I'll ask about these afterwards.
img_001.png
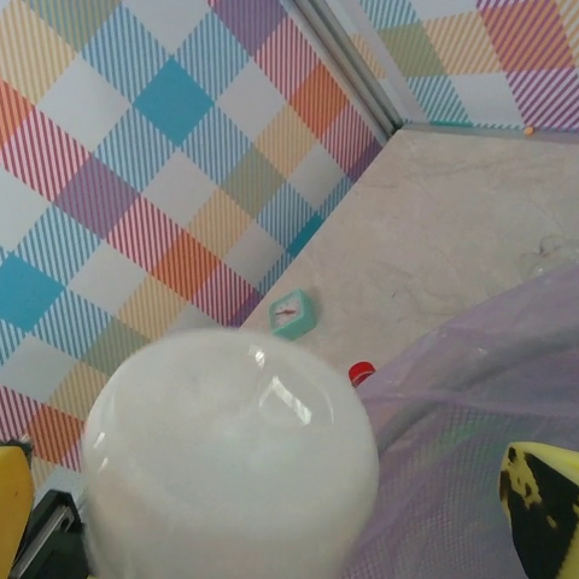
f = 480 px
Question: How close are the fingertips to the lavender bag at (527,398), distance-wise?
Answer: 0.128 m away.

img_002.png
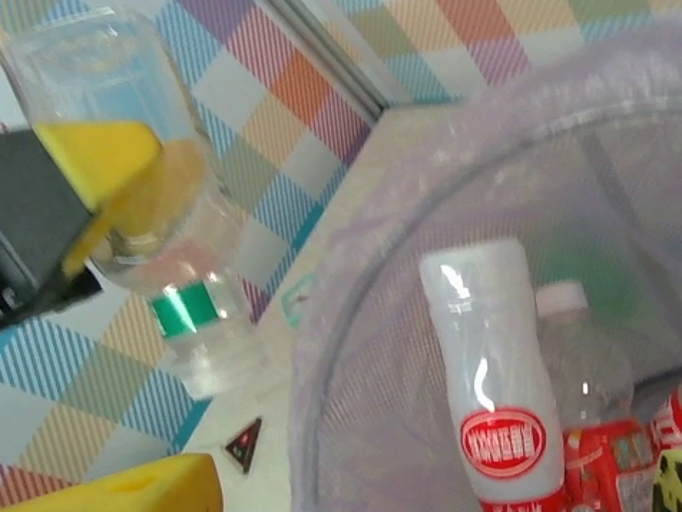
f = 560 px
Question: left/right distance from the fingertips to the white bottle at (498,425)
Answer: Just about 0.033 m to the right.

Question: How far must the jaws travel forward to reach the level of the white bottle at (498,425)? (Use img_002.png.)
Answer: 0.144 m along the approach axis.

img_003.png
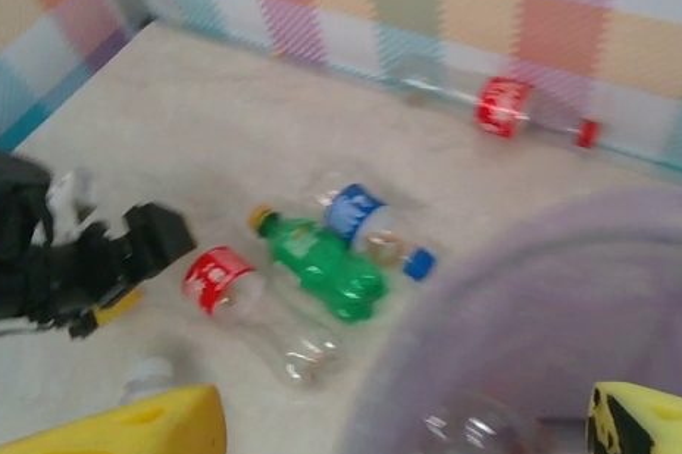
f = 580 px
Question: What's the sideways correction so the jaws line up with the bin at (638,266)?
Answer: 0.107 m to the right.

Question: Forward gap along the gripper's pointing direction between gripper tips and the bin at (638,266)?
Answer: About 0.150 m along the axis.

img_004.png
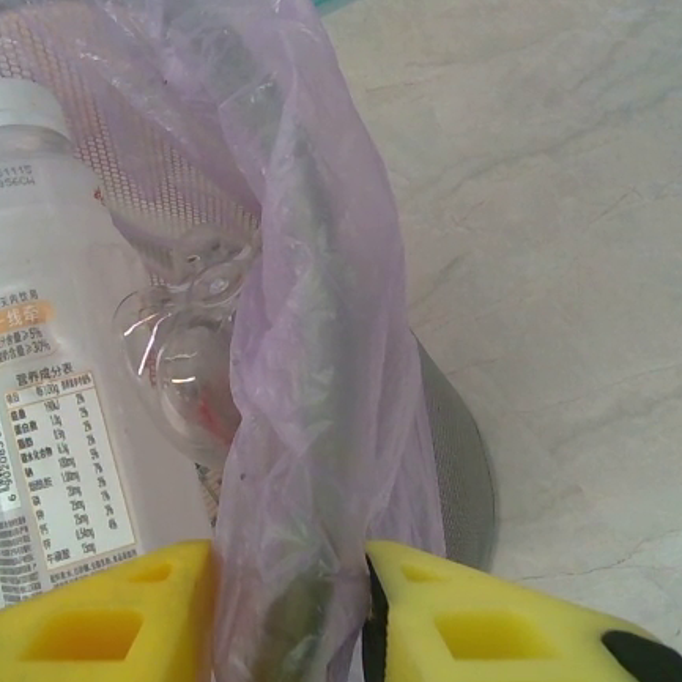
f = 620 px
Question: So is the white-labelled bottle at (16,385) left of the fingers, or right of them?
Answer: My answer: left.

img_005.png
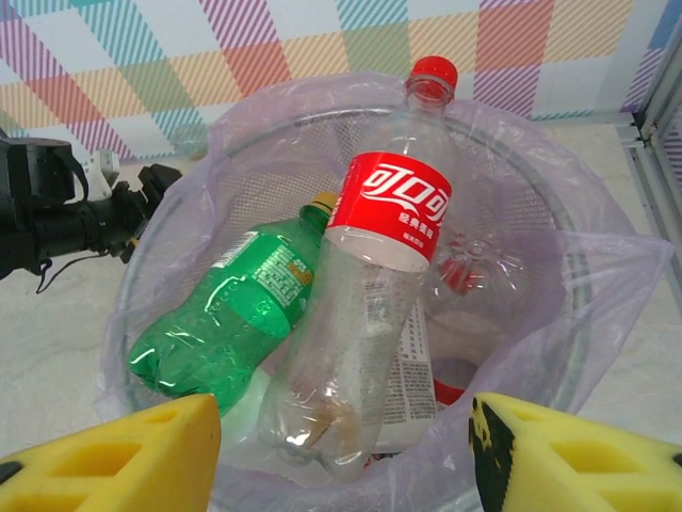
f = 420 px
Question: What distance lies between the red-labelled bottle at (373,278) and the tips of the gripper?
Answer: About 0.111 m.

